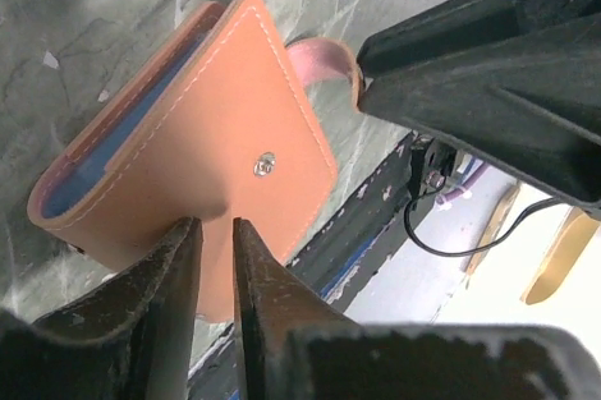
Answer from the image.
Query: What distance lies between the card holder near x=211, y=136 and the tips of the gripper?
Result: 1.3 inches.
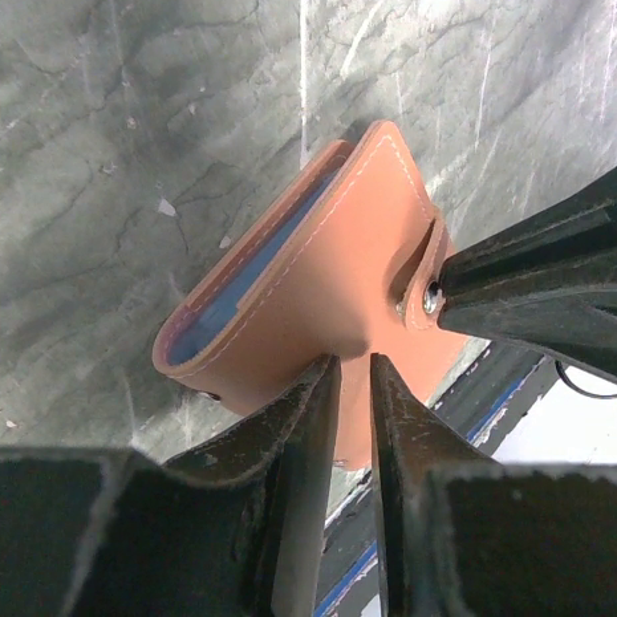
Query: What distance lies between the card holder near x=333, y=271 and the tips of the gripper?
Result: 1.4 inches.
